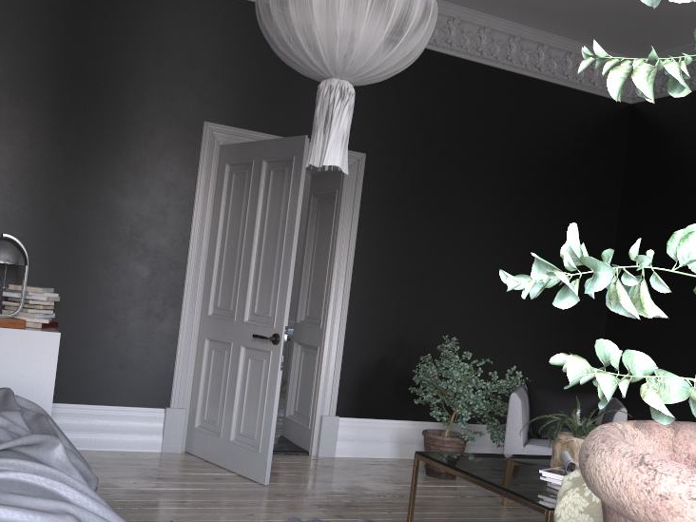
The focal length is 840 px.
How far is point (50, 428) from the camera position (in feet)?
11.4

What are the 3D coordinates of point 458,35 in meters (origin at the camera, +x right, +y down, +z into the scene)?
(0.96, -1.95, 7.40)

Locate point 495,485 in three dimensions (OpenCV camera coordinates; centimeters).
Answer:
(66, 101, 375)

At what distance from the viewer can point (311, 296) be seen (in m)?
7.39

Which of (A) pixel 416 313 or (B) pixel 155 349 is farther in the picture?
(A) pixel 416 313

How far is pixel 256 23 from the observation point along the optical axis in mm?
6640

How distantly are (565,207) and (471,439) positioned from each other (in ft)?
8.79

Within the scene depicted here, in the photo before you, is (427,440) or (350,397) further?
(350,397)

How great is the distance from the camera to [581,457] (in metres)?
0.52

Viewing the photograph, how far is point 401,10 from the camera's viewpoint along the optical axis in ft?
11.1

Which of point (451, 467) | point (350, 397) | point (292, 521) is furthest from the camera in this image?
point (350, 397)

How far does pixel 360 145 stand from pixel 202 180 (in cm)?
141

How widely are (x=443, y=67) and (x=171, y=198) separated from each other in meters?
2.67

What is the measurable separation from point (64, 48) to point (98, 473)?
2974 millimetres

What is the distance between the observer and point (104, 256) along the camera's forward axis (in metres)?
6.15

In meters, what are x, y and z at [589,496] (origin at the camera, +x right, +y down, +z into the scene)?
(0.62, 0.60, 2.14)

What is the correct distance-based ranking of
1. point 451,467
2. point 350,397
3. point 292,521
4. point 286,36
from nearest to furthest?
point 286,36
point 451,467
point 292,521
point 350,397

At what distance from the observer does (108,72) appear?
20.2 ft

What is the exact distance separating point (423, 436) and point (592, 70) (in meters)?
3.78

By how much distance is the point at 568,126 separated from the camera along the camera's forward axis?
26.2 ft

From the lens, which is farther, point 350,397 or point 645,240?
point 645,240

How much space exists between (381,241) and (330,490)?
2.27 meters

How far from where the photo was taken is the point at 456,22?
7353 millimetres
